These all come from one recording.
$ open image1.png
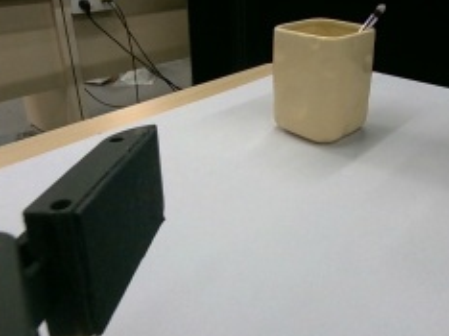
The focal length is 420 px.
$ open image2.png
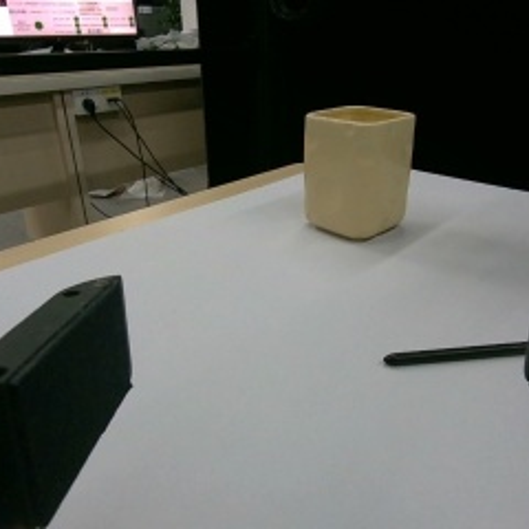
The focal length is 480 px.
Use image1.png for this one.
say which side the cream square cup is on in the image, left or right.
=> right
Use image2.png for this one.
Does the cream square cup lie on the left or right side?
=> right
